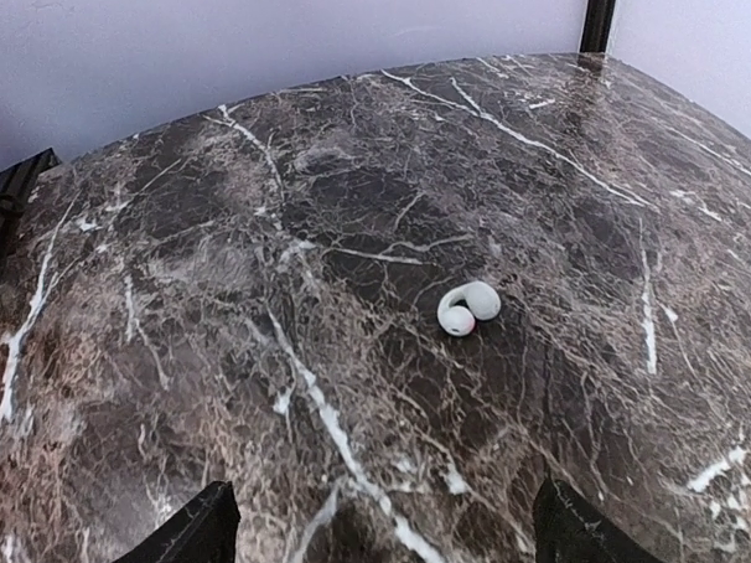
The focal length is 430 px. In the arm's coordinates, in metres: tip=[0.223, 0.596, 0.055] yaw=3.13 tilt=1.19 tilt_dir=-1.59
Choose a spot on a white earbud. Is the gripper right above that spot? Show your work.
White earbud: pixel (459, 321)
Spot straight below the gripper: (385, 536)
Offset right in the image ≈ 0.030 m
Offset up in the image ≈ 0.082 m
Image right, in the arm's axes = (cos(yaw), sin(yaw)) = (cos(3.13), sin(3.13)) = (-1.000, 0.012)
Image up, in the arm's axes = (-sin(yaw), cos(yaw)) = (-0.012, -1.000)
Move = offset right × image right + offset up × image up = 0.030 × (-1.000, 0.012) + 0.082 × (-0.012, -1.000) = (-0.031, -0.082) m
New position = tip + move = (0.223, 0.596) + (-0.031, -0.082) = (0.192, 0.514) m
Distance to move = √((-0.031)² + (-0.082)²) = 0.088 m
Lined up (within 0.02 m)? 0.088 ≥ 0.02, so no
